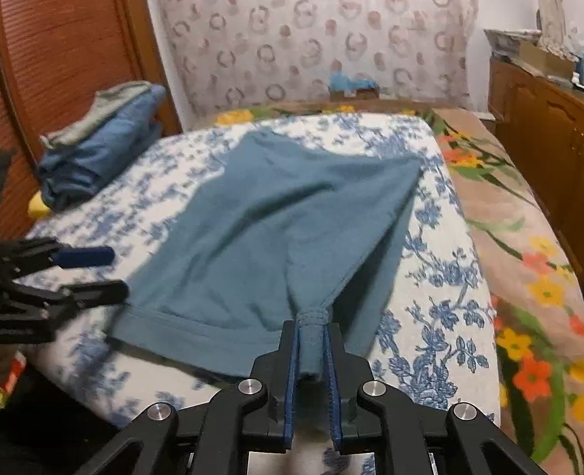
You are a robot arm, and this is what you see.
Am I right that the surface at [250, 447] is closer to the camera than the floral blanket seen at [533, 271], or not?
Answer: yes
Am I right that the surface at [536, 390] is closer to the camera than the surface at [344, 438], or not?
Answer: no
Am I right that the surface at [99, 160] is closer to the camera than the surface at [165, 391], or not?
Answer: no
